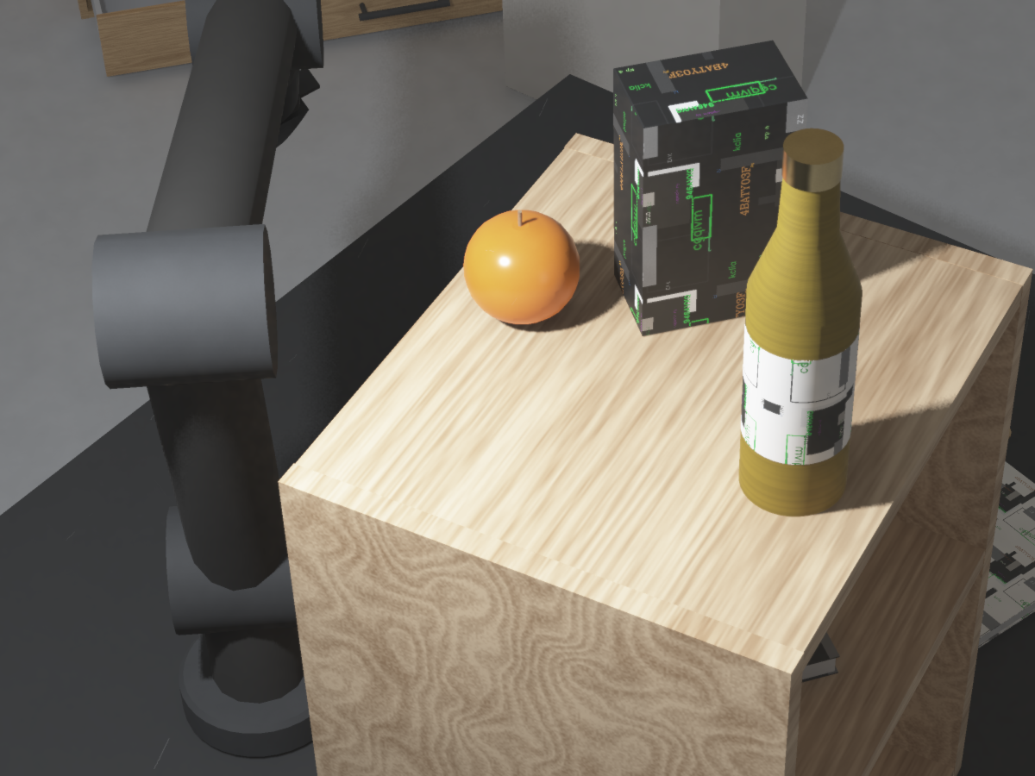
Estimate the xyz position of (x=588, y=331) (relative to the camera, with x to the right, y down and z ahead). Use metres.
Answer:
(0.042, -0.034, 1.478)

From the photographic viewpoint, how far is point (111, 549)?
2.02 m

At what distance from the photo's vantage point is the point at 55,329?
3169mm

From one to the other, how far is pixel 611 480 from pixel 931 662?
460 millimetres

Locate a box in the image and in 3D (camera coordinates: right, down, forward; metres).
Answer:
[699,179], at (0.103, -0.118, 1.403)

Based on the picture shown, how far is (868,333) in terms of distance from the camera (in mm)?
1469

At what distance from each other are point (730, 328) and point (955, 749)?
0.48 meters

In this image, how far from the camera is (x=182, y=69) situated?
3.59 m

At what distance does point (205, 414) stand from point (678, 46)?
1.81 m

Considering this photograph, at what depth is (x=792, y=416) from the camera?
1.31 m

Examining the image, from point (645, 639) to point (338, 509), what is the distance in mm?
191

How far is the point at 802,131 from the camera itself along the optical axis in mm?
1234

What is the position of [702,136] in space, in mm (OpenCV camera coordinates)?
(103, -141, 1383)

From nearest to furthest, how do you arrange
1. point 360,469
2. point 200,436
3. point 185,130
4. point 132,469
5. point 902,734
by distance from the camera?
point 360,469 → point 200,436 → point 185,130 → point 902,734 → point 132,469

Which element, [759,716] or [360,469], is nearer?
[759,716]

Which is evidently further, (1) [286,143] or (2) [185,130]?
(1) [286,143]

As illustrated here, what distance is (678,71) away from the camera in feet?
4.61

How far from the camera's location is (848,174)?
11.017ft
